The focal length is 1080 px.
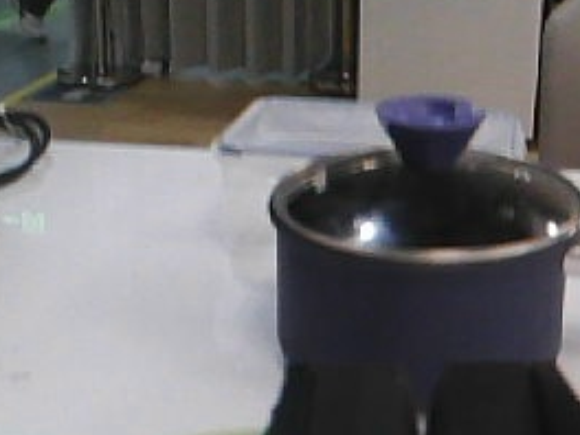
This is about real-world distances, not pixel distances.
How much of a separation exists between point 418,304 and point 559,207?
0.103 meters

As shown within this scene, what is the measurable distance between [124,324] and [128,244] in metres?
0.122

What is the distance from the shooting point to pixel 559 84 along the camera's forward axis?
1534 mm

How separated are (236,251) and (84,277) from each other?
10.3 cm

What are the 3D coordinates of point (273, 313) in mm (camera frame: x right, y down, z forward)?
(-10, 58, 670)

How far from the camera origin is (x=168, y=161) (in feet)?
3.079

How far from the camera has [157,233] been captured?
786 millimetres

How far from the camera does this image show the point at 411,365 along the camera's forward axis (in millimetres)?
542

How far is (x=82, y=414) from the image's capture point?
22.28 inches

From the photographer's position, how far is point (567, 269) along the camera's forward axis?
0.581m

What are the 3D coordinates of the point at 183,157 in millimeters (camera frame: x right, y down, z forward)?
(-92, -53, 952)

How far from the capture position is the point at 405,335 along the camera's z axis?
537mm

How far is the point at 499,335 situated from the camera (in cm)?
54.4

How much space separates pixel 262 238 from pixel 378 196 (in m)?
0.191

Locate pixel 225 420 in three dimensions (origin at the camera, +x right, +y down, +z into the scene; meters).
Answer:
(-0.032, 0.102, 0.558)

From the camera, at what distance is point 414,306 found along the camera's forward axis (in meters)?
0.530
